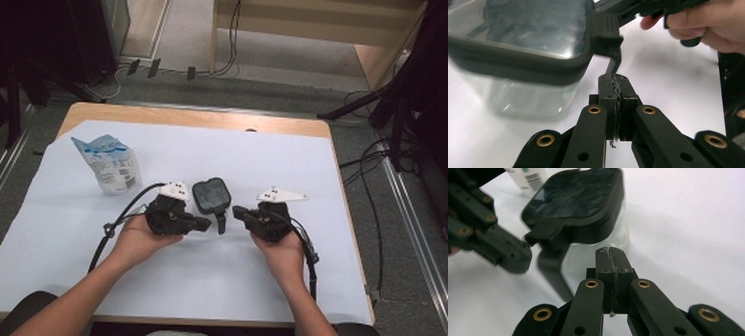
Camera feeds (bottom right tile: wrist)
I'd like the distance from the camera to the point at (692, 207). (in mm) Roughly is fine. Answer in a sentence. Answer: The camera's distance to the point at (692, 207) comes out to 193 millimeters.
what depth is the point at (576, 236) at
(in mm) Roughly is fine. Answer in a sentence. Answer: Seen from the camera, the point at (576, 236) lies at a depth of 107 millimeters.
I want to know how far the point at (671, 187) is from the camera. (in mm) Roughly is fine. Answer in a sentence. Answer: Seen from the camera, the point at (671, 187) lies at a depth of 227 millimeters.
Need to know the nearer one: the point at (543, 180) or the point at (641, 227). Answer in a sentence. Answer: Depth-wise, of the point at (543, 180) and the point at (641, 227), the nearer is the point at (641, 227).
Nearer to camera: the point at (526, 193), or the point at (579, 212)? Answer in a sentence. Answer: In the comparison between the point at (526, 193) and the point at (579, 212), the closer to the camera is the point at (579, 212).
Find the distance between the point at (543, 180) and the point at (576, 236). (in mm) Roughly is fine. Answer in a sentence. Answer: The distance separating the point at (543, 180) and the point at (576, 236) is roughly 233 millimeters.
